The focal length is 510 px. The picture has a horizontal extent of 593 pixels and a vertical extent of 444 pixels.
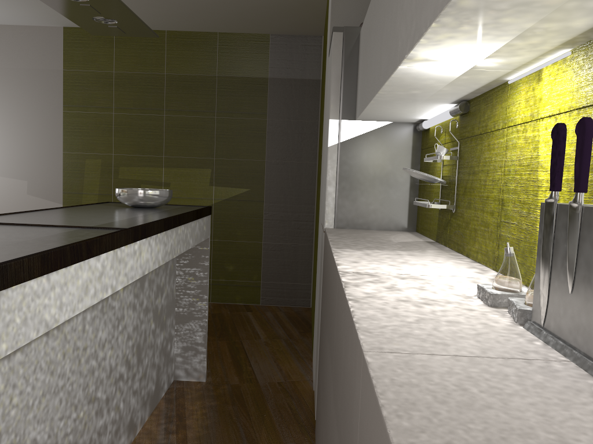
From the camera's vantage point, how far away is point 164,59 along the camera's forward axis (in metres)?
5.16

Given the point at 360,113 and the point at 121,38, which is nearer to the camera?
the point at 360,113

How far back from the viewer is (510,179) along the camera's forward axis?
4.62 ft

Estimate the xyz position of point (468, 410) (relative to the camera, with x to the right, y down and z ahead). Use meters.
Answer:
(0.19, 0.21, 0.56)

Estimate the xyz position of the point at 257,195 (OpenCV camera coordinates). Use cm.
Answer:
(-39, -27, 525)

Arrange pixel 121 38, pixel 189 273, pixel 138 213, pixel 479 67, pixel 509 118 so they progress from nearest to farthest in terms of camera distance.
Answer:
pixel 479 67, pixel 509 118, pixel 138 213, pixel 189 273, pixel 121 38

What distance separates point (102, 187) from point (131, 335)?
3.21 metres

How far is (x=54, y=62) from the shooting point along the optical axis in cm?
519

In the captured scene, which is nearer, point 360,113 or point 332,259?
point 332,259

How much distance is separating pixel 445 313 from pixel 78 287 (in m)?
0.97

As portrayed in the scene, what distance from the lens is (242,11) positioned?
14.6 ft

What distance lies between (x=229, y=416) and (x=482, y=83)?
7.21 ft

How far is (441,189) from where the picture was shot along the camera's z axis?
2.14m

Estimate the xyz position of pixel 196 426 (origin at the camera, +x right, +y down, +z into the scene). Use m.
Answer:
(-0.53, 1.08, 2.71)

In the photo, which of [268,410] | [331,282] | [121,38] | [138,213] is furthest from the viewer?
[121,38]

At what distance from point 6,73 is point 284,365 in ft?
13.5

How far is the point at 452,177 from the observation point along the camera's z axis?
198 centimetres

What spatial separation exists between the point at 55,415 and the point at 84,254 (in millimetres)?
689

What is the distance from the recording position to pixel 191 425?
2.72 meters

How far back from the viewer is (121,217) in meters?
2.22

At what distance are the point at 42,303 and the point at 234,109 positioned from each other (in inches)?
165

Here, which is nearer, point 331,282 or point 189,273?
point 331,282

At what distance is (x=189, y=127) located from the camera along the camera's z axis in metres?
5.21
